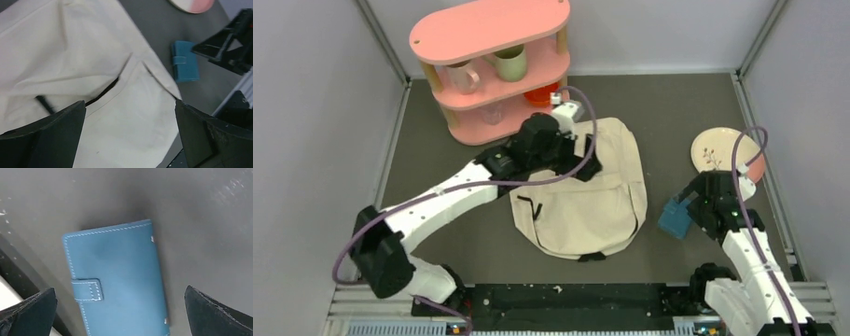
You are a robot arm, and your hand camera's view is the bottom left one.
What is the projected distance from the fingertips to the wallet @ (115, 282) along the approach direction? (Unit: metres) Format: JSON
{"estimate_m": 0.024}
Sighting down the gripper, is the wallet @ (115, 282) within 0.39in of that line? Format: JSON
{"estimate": false}
